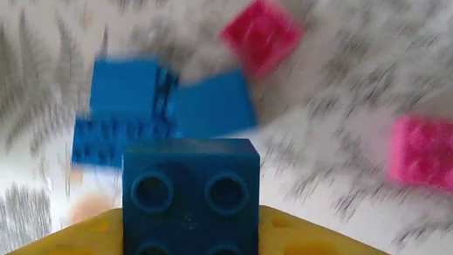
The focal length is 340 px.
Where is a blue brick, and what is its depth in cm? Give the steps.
Position in the image: (192, 189)
Edges: (123, 222), (257, 222)
Span in pixels = 257 - 123 = 134 px
Actual span: about 2.8 cm
Depth = focal length * actual span / span in pixels = 340 * 2.8 / 134 = 7.1 cm
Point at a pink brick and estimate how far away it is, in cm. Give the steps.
Position in the image: (424, 158)
Edges: (423, 185), (431, 119)
Span in pixels = sqrt((431 - 423)^2 + (185 - 119)^2) = 66 px
Actual span: about 3.0 cm
Depth = focal length * actual span / span in pixels = 340 * 3.0 / 66 = 15.5 cm
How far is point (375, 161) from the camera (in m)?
0.176
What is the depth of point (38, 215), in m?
0.226
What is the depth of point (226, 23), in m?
0.207
